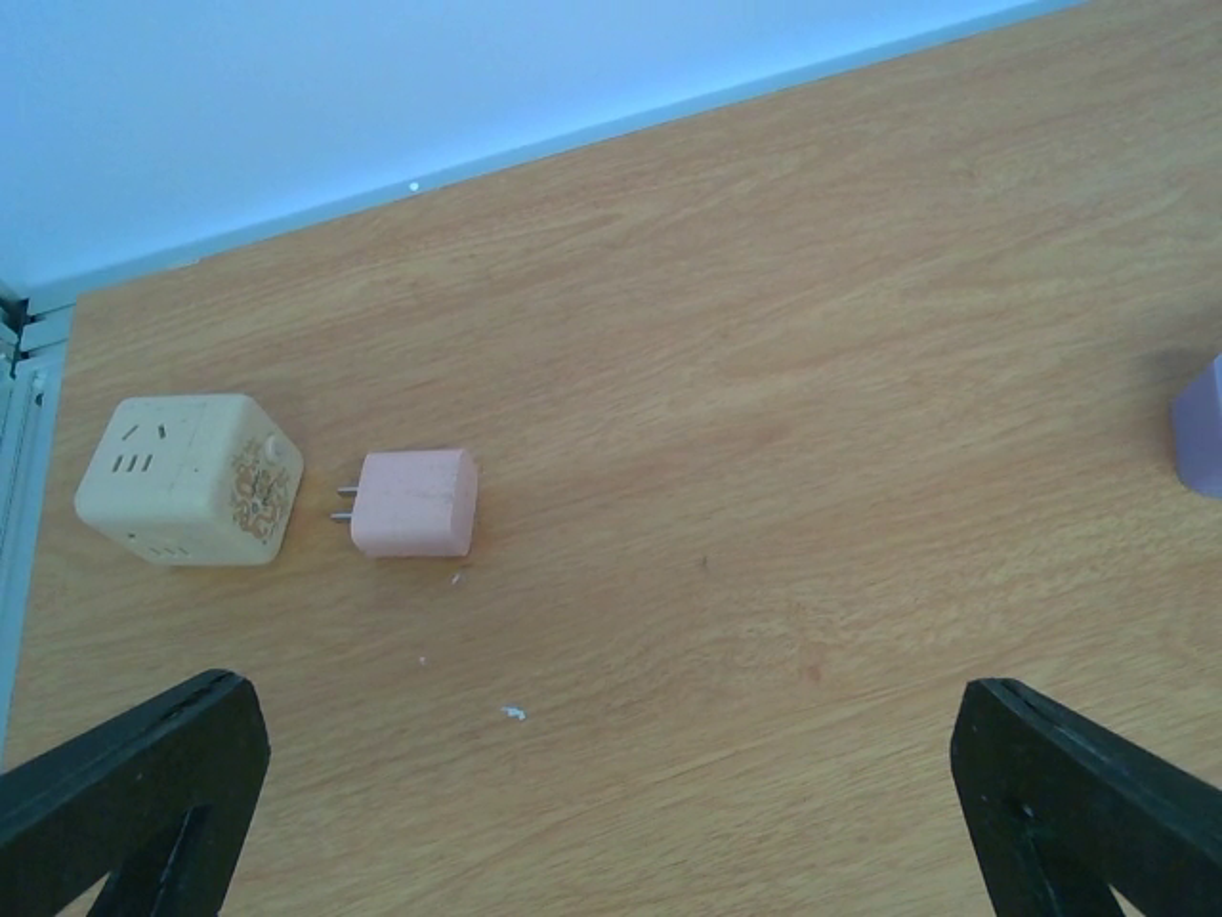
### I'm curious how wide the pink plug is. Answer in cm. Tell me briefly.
4.8cm or so.

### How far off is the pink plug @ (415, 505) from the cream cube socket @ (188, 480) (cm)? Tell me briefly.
Estimated: 8.3cm.

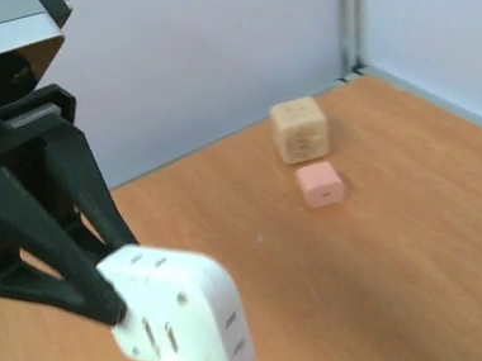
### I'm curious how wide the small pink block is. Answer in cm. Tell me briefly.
4.3cm or so.

